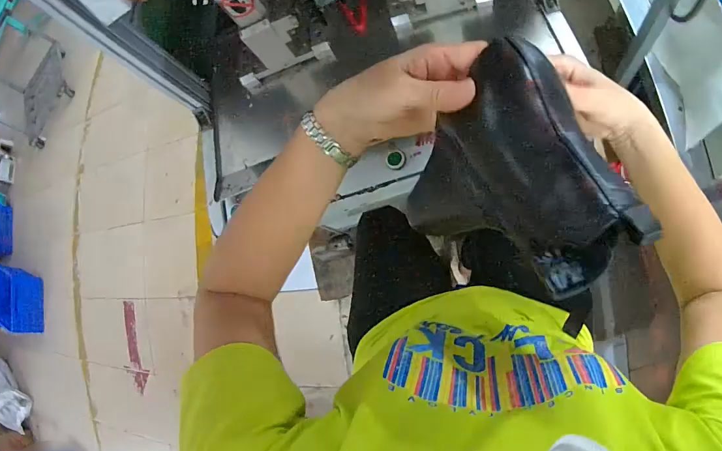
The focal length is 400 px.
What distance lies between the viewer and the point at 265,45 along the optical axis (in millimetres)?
608

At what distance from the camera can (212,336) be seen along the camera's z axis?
33.4 cm

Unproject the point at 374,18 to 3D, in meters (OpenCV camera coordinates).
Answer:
(0.014, -0.363, 0.642)

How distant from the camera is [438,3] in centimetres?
57.0

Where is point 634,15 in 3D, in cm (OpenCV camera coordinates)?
(59.1, -45.9, 64.1)

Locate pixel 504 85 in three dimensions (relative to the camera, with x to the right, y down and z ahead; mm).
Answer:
(85, -83, 219)

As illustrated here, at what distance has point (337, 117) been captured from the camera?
294 mm

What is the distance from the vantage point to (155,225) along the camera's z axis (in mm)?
1880

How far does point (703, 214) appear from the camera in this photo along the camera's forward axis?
270mm

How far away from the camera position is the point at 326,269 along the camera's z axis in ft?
4.638

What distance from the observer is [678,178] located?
278mm

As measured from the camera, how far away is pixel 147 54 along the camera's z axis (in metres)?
0.578
